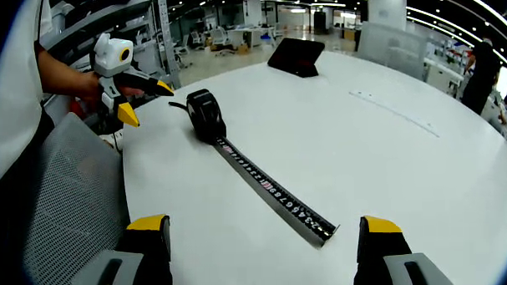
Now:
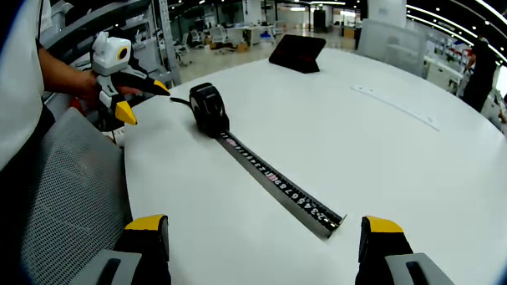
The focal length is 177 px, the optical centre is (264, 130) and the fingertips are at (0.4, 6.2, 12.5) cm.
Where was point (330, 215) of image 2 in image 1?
[324, 224]
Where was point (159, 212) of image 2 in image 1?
[160, 213]
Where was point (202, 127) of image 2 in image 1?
[199, 133]
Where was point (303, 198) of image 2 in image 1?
[297, 207]
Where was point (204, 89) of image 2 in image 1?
[200, 96]
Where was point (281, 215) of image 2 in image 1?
[276, 222]
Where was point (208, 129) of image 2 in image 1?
[204, 136]
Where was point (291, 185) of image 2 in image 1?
[286, 193]
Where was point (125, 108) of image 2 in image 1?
[127, 109]
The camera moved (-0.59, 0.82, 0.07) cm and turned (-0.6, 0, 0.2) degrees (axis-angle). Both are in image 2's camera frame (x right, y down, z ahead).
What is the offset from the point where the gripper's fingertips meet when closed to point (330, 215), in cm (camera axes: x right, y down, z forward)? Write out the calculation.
Same point in image 1: (324, 224)
Lens distortion: too large to triangulate
Depth by eye ~ 16.4 cm
Right of the camera ~ 7.0 cm
Down from the camera ~ 9.1 cm
Offset = (right, down, depth) - fingertips = (7.0, 9.1, 16.4) - (0.4, 6.2, 12.5) = (6.6, 2.9, 3.9) cm
Would the fingertips close on that exact spot? no
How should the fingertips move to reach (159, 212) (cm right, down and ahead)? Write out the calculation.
Same point in image 1: (160, 213)
Lens distortion: too large to triangulate
Depth by eye ~ 18.1 cm
Right of the camera ~ -13.6 cm
Down from the camera ~ 10.6 cm
Offset = (right, down, depth) - fingertips = (-13.6, 10.6, 18.1) - (0.4, 6.2, 12.5) = (-14.0, 4.4, 5.6) cm
Would the fingertips close on that exact spot? no
